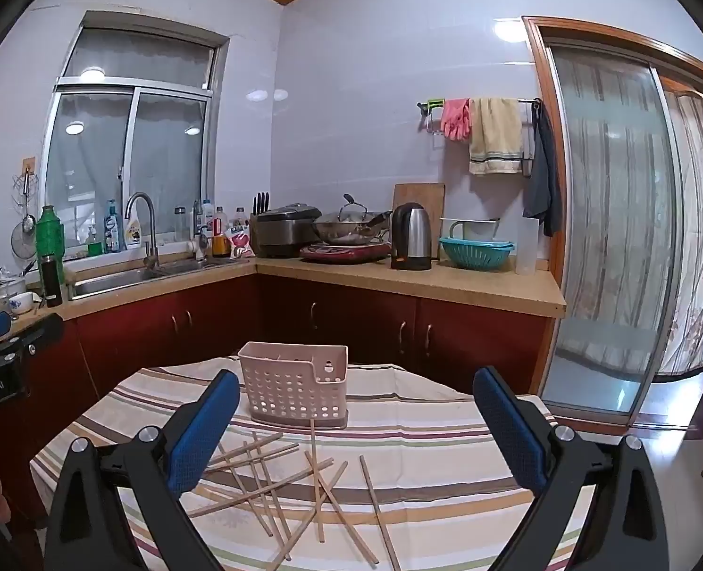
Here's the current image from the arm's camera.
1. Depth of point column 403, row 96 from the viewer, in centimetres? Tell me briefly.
The estimated depth of point column 403, row 96 from the camera is 125.3 centimetres.
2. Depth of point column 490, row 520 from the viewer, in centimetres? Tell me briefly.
The estimated depth of point column 490, row 520 from the camera is 25.8 centimetres.
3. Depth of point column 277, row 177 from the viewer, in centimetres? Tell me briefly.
The estimated depth of point column 277, row 177 from the camera is 184.5 centimetres.
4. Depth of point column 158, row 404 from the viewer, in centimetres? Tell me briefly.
The estimated depth of point column 158, row 404 from the camera is 49.8 centimetres.
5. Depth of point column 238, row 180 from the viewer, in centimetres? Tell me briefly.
The estimated depth of point column 238, row 180 from the camera is 166.5 centimetres.
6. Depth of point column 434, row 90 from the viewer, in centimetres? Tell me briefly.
The estimated depth of point column 434, row 90 from the camera is 115.4 centimetres.
